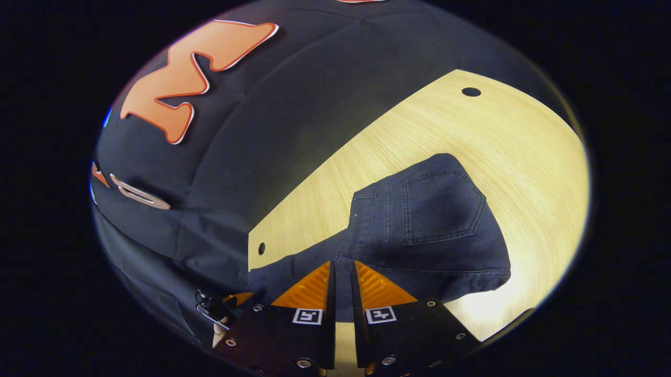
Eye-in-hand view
the depth at the surface at 392,315? Tell me briefly. -> The estimated depth of the surface at 392,315 from the camera is 60 mm.
Tell me if the surface at 320,277 is nearer to the camera than 50 mm. -> No
Give the 3D distance separating the surface at 392,315 and the surface at 320,277. Tell me briefly. -> The real-world distance between the surface at 392,315 and the surface at 320,277 is approximately 65 mm.
